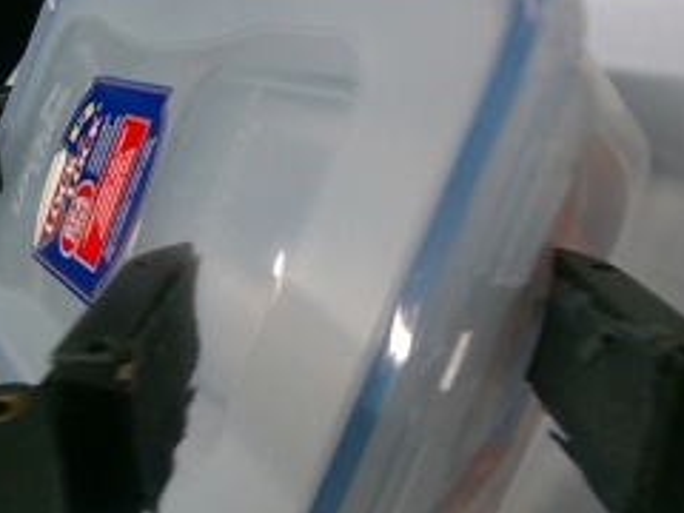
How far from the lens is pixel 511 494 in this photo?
14.0 cm

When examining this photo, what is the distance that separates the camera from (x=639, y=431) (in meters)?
0.075

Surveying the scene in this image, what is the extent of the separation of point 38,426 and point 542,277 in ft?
0.224

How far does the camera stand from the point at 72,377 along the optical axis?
68mm

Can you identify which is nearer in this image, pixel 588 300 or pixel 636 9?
pixel 588 300

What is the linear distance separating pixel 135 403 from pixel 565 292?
6.0 cm

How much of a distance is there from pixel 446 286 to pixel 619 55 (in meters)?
0.129

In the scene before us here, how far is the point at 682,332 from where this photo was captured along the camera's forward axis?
7.6cm

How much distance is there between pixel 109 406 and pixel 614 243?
12.2 cm

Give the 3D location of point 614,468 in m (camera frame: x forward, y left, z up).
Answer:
(0.079, -0.034, -0.027)

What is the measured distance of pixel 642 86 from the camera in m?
0.166

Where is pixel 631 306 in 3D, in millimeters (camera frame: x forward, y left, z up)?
(82, -37, -6)

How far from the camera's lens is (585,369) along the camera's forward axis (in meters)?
0.085

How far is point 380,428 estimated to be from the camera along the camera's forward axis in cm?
7.9

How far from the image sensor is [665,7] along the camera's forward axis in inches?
6.79

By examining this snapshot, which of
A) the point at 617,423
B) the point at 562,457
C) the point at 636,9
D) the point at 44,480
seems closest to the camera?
the point at 44,480

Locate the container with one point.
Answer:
[297,138]

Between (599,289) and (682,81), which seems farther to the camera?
(682,81)
